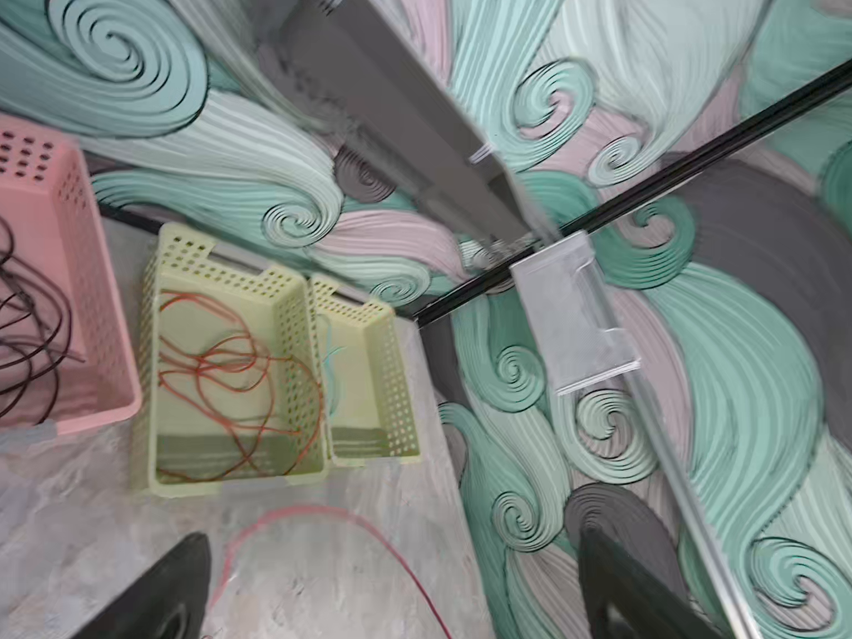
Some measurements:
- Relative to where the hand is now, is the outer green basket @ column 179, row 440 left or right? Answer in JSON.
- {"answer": "left"}
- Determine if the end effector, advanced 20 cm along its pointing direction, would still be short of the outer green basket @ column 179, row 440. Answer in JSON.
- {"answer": true}
